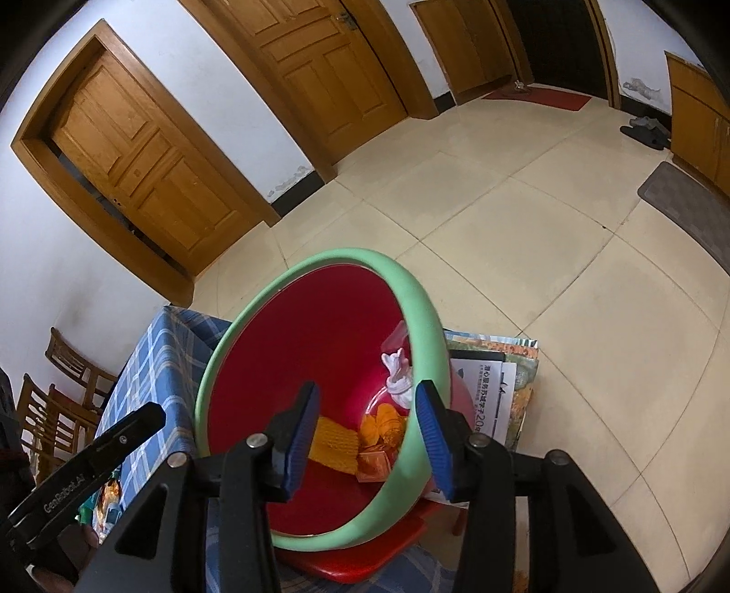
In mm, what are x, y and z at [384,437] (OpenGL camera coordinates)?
(25, -161, -348)

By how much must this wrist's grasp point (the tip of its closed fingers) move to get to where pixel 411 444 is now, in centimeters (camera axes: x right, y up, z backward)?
(2.0, -2.4, 0.8)

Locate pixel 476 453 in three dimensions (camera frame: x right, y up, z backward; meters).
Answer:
(0.033, -0.041, -0.072)

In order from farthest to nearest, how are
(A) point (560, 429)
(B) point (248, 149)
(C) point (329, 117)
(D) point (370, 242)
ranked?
1. (C) point (329, 117)
2. (B) point (248, 149)
3. (D) point (370, 242)
4. (A) point (560, 429)

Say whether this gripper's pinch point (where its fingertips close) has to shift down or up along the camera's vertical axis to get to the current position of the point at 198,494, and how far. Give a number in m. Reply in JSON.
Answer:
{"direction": "down", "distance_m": 0.019}

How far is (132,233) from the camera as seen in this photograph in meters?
1.392

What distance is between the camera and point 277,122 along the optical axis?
1253 millimetres

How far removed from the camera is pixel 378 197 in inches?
49.56

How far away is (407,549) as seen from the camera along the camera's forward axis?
0.630 ft

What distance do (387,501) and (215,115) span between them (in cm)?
172.5

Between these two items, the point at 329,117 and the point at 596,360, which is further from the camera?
the point at 329,117

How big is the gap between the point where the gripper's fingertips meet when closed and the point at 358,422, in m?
0.299

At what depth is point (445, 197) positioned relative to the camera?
1041 mm

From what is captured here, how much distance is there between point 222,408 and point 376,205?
1167mm

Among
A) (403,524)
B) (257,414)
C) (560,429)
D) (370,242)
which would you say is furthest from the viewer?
(370,242)

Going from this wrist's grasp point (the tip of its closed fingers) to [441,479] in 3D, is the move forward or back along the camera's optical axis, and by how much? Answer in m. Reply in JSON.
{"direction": "back", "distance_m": 0.055}

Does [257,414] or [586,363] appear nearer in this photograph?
[257,414]

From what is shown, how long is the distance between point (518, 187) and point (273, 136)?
1.309 m

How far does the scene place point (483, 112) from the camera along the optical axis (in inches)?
53.13

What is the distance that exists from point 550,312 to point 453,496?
71.3cm

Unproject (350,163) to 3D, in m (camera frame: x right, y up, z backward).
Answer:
(-0.103, 1.017, -1.655)

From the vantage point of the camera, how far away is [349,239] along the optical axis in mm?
1181

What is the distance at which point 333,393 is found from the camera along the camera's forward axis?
1.255 ft

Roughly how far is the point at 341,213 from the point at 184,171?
1.142 m

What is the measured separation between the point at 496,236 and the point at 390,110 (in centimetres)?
155.3

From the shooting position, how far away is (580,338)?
21.14 inches

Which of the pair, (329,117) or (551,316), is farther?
(329,117)
